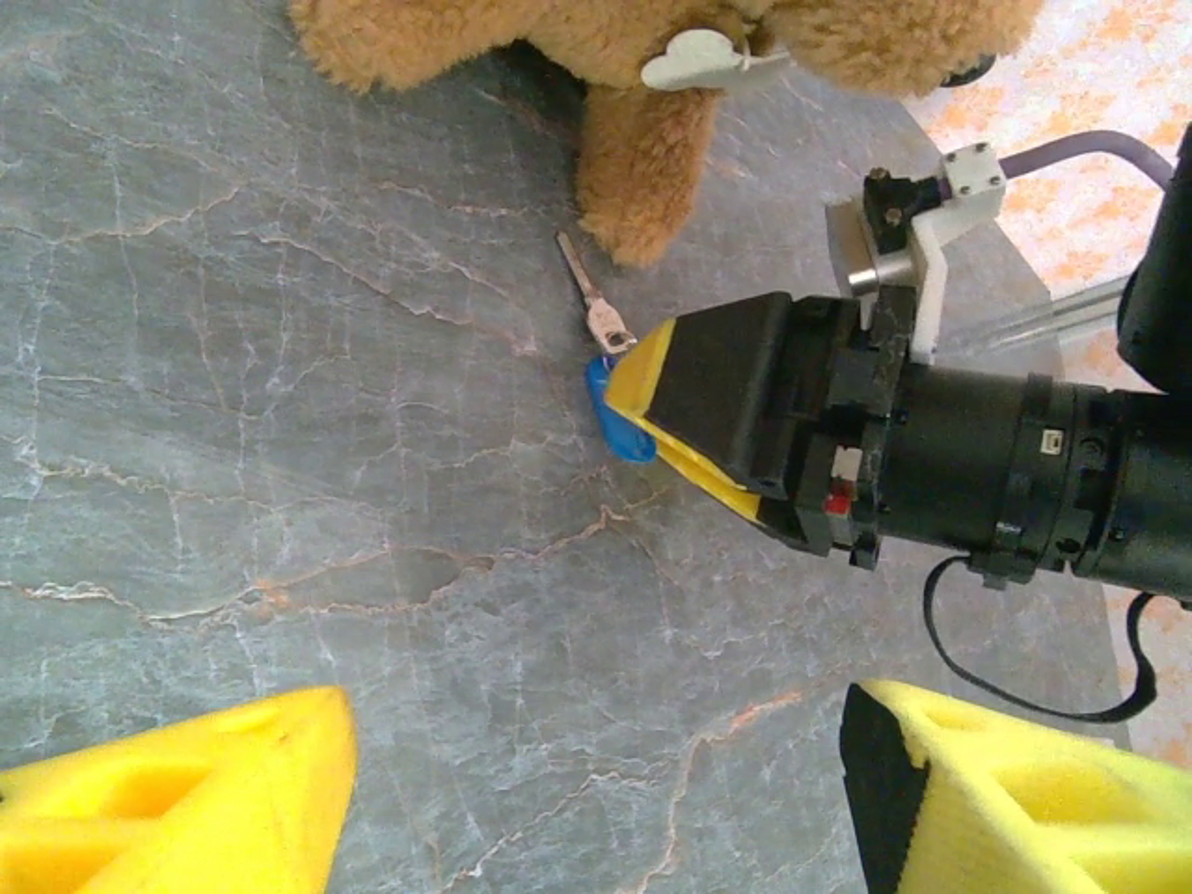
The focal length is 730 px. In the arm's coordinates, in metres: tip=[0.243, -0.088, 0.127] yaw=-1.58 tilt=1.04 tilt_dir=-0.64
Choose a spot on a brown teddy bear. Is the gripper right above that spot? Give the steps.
Brown teddy bear: pixel (887, 47)
Where the gripper would land: (254, 709)
Offset right in the picture ≈ 0.088 m
Offset up in the picture ≈ 0.159 m
Picture right, in the arm's axes = (cos(yaw), sin(yaw)) = (cos(-1.58), sin(-1.58)) = (-0.009, -1.000)
Picture up, in the arm's axes = (-sin(yaw), cos(yaw)) = (1.000, -0.009)
Move = offset right × picture right + offset up × picture up = 0.088 × (-0.009, -1.000) + 0.159 × (1.000, -0.009) = (0.158, -0.089) m
Goal = tip + move = (0.243, -0.088) + (0.158, -0.089) = (0.401, -0.177) m
Distance to move = √(0.158² + (-0.089)²) = 0.181 m
Lined up (within 0.02 m)? 0.181 ≥ 0.02, so no
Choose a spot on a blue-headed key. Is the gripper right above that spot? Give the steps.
Blue-headed key: pixel (630, 446)
Where the gripper would land: (254, 709)
Offset right in the picture ≈ 0.124 m
Offset up in the picture ≈ 0.092 m
Picture right, in the arm's axes = (cos(yaw), sin(yaw)) = (cos(-1.58), sin(-1.58)) = (-0.009, -1.000)
Picture up, in the arm's axes = (-sin(yaw), cos(yaw)) = (1.000, -0.009)
Move = offset right × picture right + offset up × picture up = 0.124 × (-0.009, -1.000) + 0.092 × (1.000, -0.009) = (0.091, -0.125) m
Goal = tip + move = (0.243, -0.088) + (0.091, -0.125) = (0.334, -0.213) m
Distance to move = √(0.091² + (-0.125)²) = 0.155 m
Lined up (within 0.02 m)? 0.155 ≥ 0.02, so no
